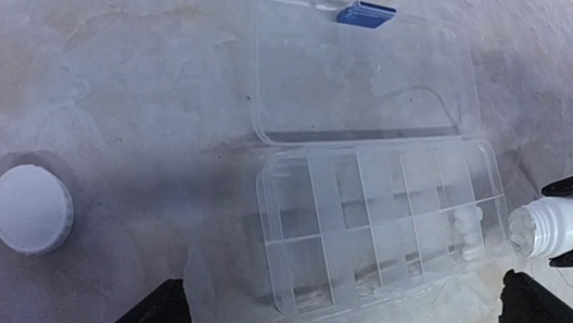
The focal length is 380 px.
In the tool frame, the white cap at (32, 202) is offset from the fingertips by 10.0 centimeters to the left, 2.0 centimeters up and 0.9 centimeters forward.
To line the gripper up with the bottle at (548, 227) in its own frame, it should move 9.7 centimeters to the right and 3.2 centimeters down.
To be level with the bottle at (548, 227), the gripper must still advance 5.5 centimeters.
